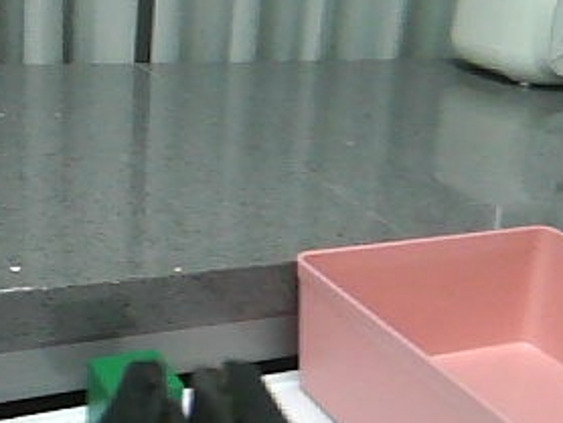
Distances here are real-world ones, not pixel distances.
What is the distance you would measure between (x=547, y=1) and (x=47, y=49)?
2.108ft

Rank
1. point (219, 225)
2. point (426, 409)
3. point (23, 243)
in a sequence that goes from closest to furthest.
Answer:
point (426, 409) < point (23, 243) < point (219, 225)

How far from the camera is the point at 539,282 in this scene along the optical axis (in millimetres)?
816

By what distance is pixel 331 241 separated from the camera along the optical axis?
2.477 ft

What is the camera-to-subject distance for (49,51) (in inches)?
48.60

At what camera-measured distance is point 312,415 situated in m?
0.687

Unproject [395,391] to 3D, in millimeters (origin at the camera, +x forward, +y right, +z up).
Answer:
(605, 68, -108)

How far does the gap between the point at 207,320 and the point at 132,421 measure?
596mm

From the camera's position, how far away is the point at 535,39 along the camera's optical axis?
1.326m

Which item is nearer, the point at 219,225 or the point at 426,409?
the point at 426,409

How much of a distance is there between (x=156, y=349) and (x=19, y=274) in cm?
11.1

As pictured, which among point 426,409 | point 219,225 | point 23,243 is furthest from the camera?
point 219,225

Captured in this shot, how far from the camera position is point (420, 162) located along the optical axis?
97.7 cm

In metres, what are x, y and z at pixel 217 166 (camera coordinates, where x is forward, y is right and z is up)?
(0.897, -0.058, 0.040)

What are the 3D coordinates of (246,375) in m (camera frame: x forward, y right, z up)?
(0.119, -0.004, -0.020)

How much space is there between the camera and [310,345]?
2.276 ft

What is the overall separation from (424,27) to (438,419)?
3.365ft

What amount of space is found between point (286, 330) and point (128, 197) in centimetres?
17.4

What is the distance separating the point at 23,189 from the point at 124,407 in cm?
71.2

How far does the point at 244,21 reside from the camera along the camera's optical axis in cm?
133.6

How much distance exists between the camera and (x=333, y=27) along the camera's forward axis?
4.678ft
